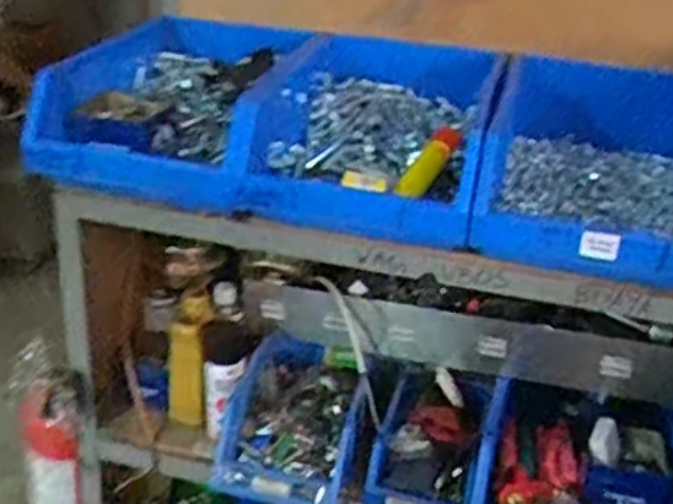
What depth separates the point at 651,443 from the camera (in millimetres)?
1311

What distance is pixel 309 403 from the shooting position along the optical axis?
1451 mm

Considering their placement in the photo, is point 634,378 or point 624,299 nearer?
point 624,299

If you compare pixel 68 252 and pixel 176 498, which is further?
pixel 176 498

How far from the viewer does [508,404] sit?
1355mm

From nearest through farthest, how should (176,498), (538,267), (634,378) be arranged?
(538,267), (634,378), (176,498)

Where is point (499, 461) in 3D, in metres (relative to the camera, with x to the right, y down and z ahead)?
(0.242, 0.311, 1.283)

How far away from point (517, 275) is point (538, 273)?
0.03m

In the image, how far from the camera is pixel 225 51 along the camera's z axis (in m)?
1.37

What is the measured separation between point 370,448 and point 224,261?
41.7 centimetres

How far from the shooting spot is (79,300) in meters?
1.36

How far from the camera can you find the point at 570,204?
124.1 cm

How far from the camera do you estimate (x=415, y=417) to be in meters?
1.30

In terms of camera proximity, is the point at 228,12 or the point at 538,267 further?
the point at 228,12

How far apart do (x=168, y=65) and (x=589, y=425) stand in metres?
0.89

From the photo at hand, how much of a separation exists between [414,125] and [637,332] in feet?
1.44

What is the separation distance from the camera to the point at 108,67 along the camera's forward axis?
1.44 m

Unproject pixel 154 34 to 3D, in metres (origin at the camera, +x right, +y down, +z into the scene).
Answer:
(-0.302, -0.363, 1.419)

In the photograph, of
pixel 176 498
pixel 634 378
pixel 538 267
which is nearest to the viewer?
pixel 538 267

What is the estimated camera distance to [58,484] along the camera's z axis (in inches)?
64.01

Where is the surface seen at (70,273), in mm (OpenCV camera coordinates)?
(-421, 33, 1349)

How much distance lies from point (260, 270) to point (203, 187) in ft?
1.13

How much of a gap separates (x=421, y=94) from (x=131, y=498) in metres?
0.88
